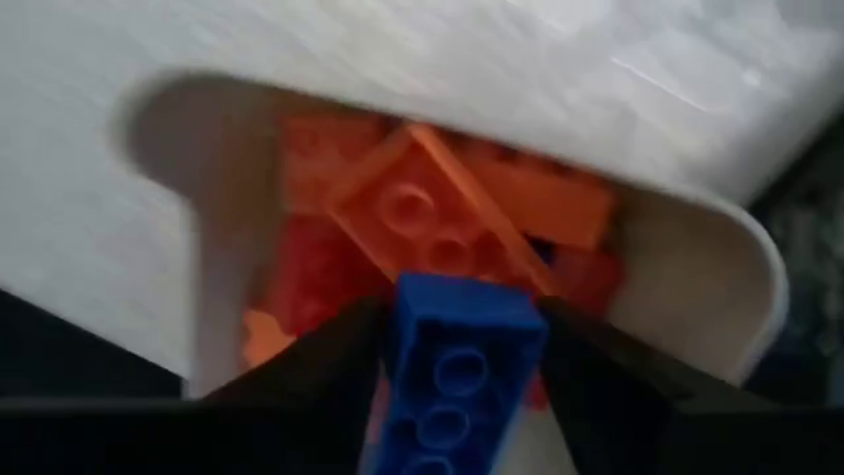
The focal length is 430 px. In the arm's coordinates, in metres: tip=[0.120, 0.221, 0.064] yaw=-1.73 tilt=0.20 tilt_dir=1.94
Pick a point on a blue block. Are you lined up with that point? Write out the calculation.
Blue block: at (455, 376)
Spot straight below the gripper: (460, 308)
Gap right in the image ≈ 0.001 m
Gap up in the image ≈ -0.001 m
Image right, in the arm's axes = (cos(yaw), sin(yaw)) = (cos(-1.73), sin(-1.73)) = (-0.159, -0.987)
Image up, in the arm's axes = (-sin(yaw), cos(yaw)) = (0.987, -0.159)
Move = gap right × image right + gap up × image up = 0.001 × (-0.159, -0.987) + (-0.001) × (0.987, -0.159) = (-0.001, -0.001) m
Target = tip + move = (0.120, 0.221) + (-0.001, -0.001) = (0.119, 0.220) m
Length of the move = √((-0.001)² + (-0.001)²) = 0.001 m
Lined up (within 0.02 m)? 0.001 < 0.02, so yes
